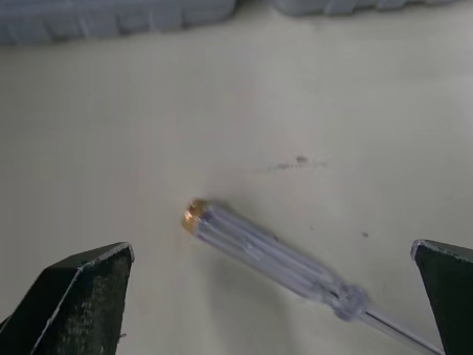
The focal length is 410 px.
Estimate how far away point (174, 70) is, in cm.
16.0
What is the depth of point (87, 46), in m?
0.16
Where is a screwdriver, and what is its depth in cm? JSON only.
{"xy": [266, 256], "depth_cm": 14.5}
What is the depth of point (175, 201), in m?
0.15
